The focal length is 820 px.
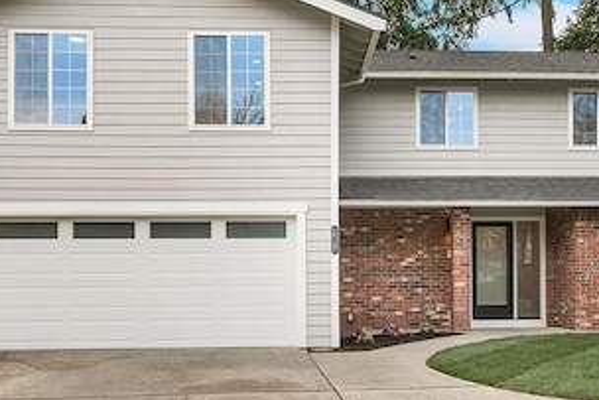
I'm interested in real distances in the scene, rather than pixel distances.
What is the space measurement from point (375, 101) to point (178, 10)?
14.2 ft

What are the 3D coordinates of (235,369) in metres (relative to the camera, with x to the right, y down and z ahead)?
(-0.77, 2.07, 10.29)

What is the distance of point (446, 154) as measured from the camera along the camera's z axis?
15178 mm

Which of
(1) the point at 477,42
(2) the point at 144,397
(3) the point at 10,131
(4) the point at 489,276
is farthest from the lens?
(1) the point at 477,42

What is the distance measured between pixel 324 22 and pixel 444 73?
3287 mm

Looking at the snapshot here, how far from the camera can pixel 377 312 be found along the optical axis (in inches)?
566

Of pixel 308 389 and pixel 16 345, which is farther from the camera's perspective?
pixel 16 345

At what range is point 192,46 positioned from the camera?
12.5m

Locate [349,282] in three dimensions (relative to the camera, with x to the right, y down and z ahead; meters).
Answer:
(0.89, 1.43, 14.36)

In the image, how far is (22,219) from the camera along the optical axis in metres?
12.5

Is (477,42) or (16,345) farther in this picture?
(477,42)

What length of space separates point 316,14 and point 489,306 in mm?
6340

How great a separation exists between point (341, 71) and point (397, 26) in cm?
926

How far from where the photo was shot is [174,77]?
1250 centimetres

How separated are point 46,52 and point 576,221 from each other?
9.12 m

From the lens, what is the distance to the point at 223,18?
12.5m

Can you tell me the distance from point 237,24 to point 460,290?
19.1 feet

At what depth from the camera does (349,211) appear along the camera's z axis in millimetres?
14422

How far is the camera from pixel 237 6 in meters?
12.5

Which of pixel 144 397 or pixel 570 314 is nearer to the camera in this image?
pixel 144 397

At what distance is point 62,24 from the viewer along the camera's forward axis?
41.0 feet

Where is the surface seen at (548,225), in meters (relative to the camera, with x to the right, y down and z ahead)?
(4.69, 0.48, 15.16)

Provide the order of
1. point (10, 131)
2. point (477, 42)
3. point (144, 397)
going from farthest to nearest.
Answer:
1. point (477, 42)
2. point (10, 131)
3. point (144, 397)
